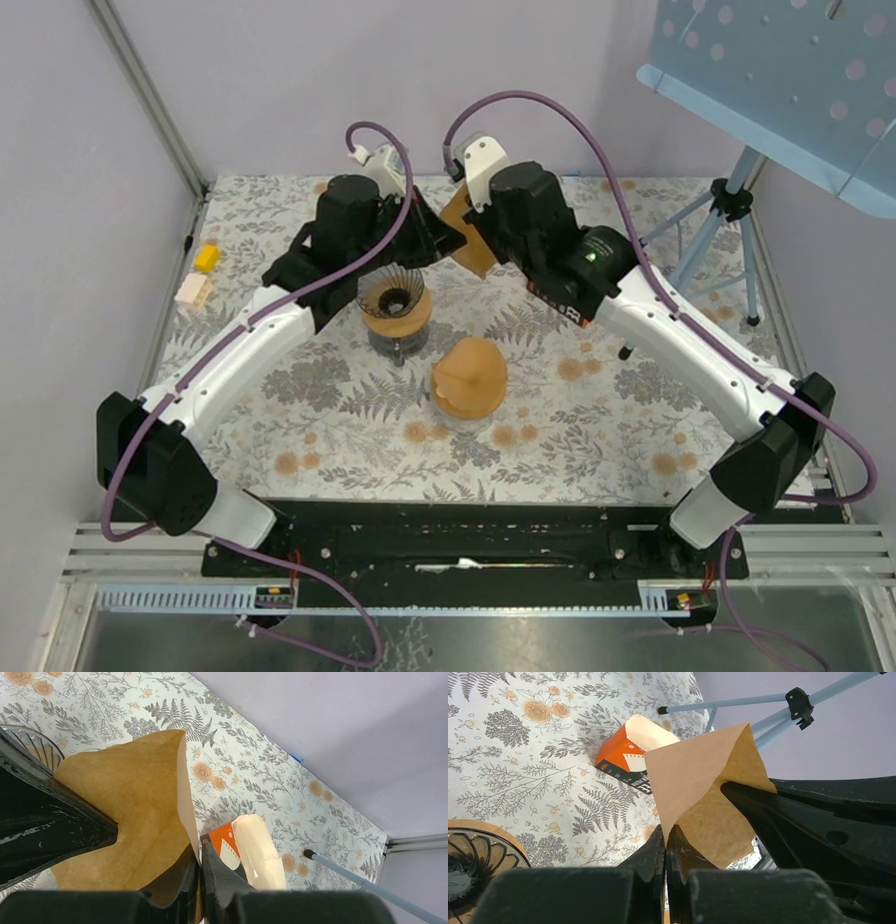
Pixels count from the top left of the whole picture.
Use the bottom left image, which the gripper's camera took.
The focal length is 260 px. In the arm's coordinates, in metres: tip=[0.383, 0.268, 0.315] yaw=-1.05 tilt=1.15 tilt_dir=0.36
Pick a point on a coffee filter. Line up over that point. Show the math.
Coffee filter: pixel (126, 819)
Going straight down, the gripper lands at: (139, 869)
Error right in the picture ~ -0.042 m
Error up in the picture ~ 0.015 m
Picture right, in the arm's axes = (cos(yaw), sin(yaw)) = (cos(-1.05), sin(-1.05)) = (0.498, -0.867)
Picture up, in the arm's axes = (-sin(yaw), cos(yaw)) = (0.867, 0.498)
Move = error right * picture right + error up * picture up = -0.042 * (0.498, -0.867) + 0.015 * (0.867, 0.498) = (-0.008, 0.044) m
Target = tip + move = (0.383, 0.268) + (-0.008, 0.044) = (0.375, 0.312) m
Length of the move = sqrt((-0.008)**2 + 0.044**2) = 0.045 m
Already lined up (within 0.02 m)? 0.045 >= 0.02, so no
